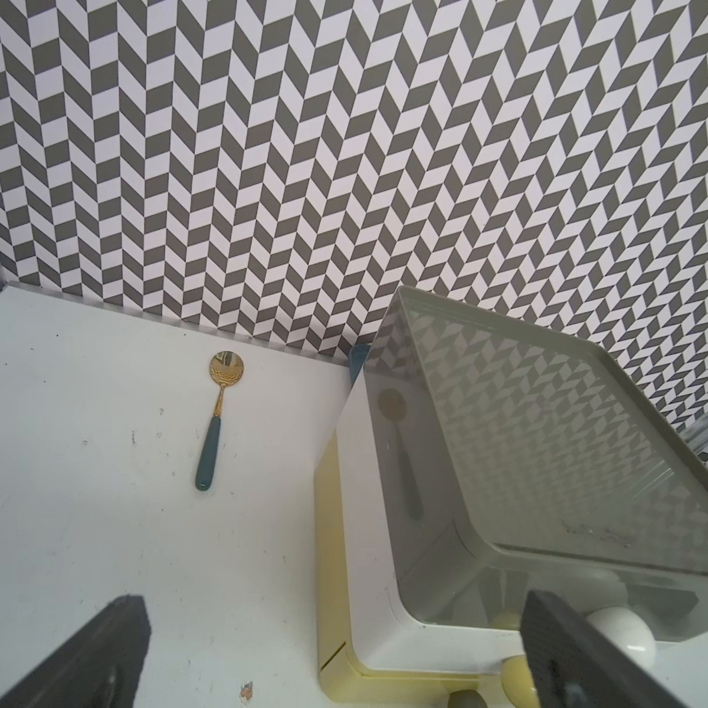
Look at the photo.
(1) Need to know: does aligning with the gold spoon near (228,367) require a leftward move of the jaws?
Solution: yes
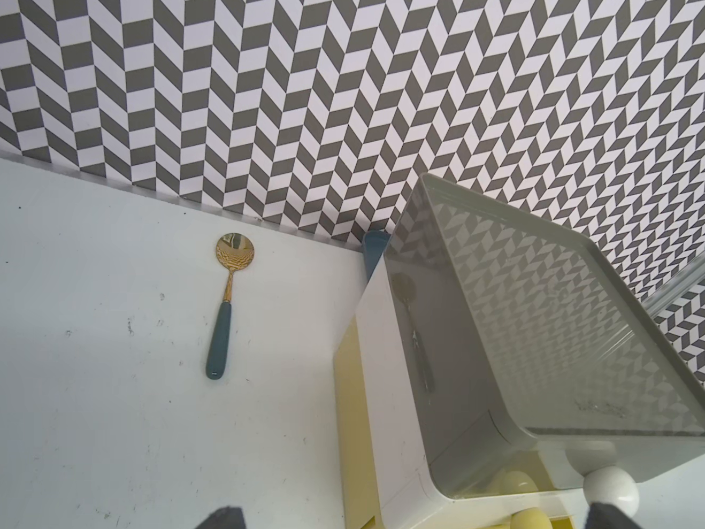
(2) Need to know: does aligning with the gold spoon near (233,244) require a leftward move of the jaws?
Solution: yes
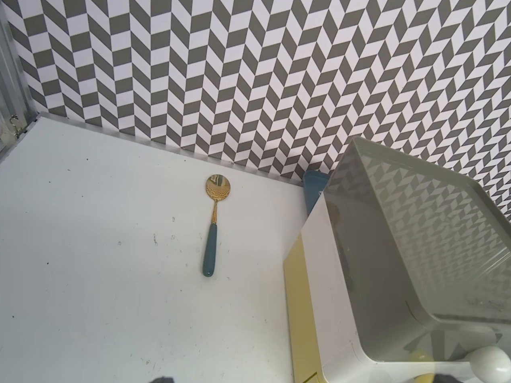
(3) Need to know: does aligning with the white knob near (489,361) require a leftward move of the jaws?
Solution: no
